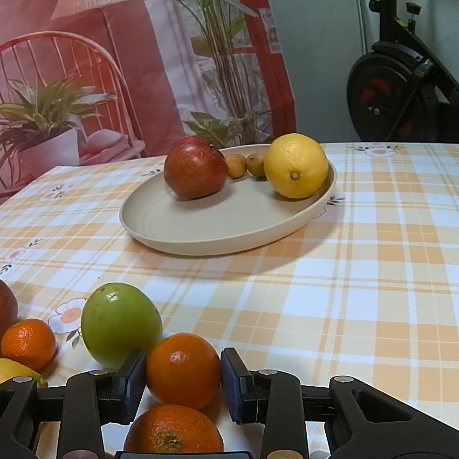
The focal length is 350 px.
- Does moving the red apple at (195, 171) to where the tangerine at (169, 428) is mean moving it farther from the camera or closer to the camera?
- Closer.
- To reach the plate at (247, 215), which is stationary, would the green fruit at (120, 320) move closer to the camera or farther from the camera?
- Farther.
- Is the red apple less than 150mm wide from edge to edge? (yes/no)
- Yes.
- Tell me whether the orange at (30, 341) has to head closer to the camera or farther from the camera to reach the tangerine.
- Closer.
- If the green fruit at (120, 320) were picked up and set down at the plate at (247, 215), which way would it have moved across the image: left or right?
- Right.
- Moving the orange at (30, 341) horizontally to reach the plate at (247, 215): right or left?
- Right.
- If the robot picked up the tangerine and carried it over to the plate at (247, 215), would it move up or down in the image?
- Up.
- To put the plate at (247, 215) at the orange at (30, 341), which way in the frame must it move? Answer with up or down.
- Down.
